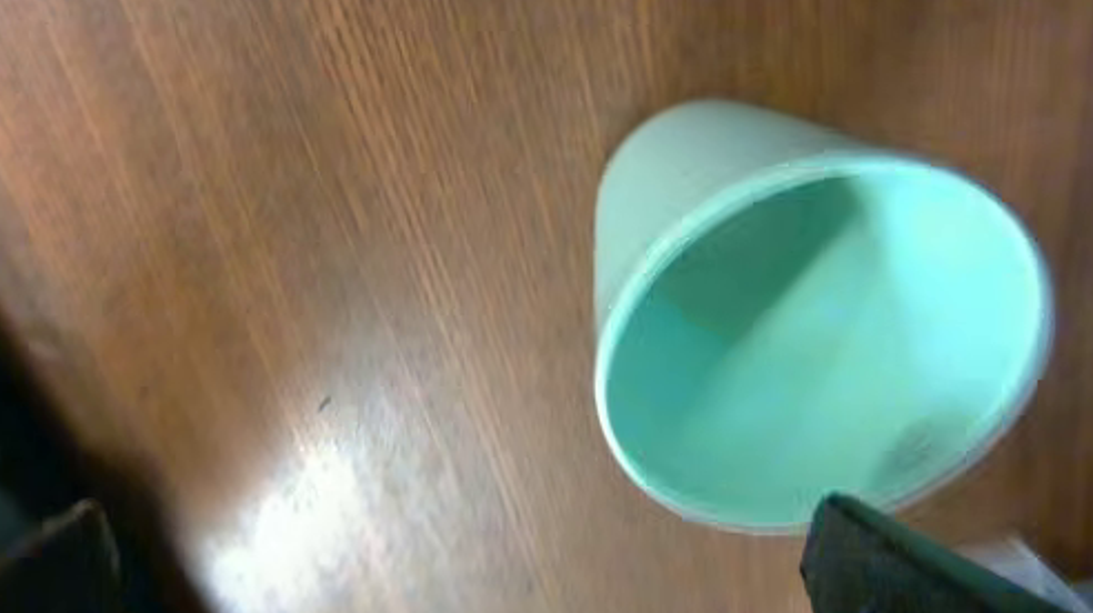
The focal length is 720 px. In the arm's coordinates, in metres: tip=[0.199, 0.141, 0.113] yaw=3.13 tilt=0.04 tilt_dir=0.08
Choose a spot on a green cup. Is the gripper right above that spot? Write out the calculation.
Green cup: at (803, 327)
Going straight down, the gripper lands at: (487, 209)
Error right in the image ~ 0.080 m
Error up in the image ~ -0.016 m
Image right, in the arm's axes = (cos(yaw), sin(yaw)) = (cos(3.13), sin(3.13)) = (-1.000, 0.012)
Image up, in the arm's axes = (-sin(yaw), cos(yaw)) = (-0.012, -1.000)
Move = error right * image right + error up * image up = 0.080 * (-1.000, 0.012) + (-0.016) * (-0.012, -1.000) = (-0.080, 0.017) m
Target = tip + move = (0.199, 0.141) + (-0.080, 0.017) = (0.119, 0.158) m
Length of the move = sqrt((-0.080)**2 + 0.017**2) = 0.082 m
Lined up (within 0.02 m)? 0.082 >= 0.02, so no
